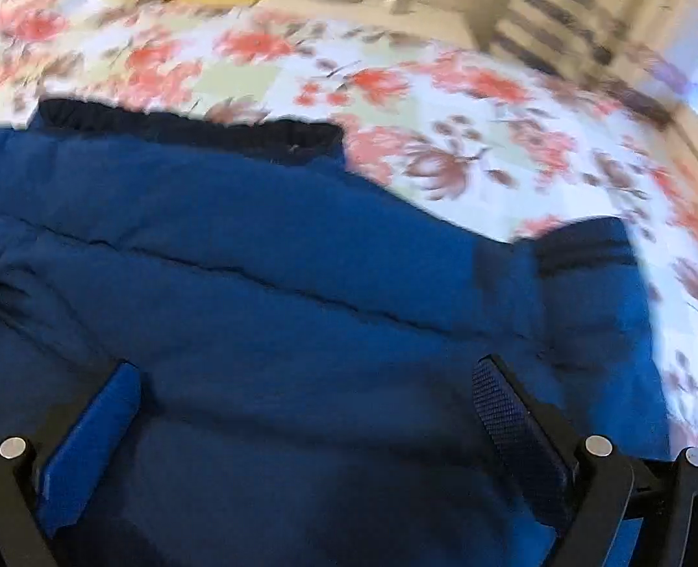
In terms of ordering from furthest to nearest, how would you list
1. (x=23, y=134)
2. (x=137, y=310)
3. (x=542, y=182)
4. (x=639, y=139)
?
(x=639, y=139) → (x=542, y=182) → (x=23, y=134) → (x=137, y=310)

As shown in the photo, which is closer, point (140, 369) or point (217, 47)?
point (140, 369)

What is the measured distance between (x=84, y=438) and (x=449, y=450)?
9.3cm

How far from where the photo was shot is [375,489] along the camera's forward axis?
3.79 inches

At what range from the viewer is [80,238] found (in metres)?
0.125

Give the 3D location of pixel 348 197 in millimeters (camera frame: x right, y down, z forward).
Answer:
(0, -30, 139)

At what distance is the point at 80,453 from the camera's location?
6.7cm

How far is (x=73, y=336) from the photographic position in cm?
11.0

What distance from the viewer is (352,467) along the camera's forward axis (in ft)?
0.328

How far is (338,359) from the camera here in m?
0.118

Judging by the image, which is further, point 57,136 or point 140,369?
point 57,136

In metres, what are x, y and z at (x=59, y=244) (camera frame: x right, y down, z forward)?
(-0.108, -0.013, 0.121)

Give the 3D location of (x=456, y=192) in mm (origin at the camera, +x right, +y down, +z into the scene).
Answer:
(69, -56, 244)

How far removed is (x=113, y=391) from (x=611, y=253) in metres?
0.180

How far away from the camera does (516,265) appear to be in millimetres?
148

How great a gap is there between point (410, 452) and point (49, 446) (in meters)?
0.089

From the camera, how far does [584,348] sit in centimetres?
12.7

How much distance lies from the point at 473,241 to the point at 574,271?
45mm

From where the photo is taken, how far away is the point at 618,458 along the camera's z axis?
0.063 m

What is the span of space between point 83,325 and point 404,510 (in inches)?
4.47

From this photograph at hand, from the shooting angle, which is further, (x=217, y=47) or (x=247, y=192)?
(x=217, y=47)

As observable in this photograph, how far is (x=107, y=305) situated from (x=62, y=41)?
0.400 m

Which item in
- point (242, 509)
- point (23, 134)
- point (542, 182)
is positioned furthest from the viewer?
point (542, 182)
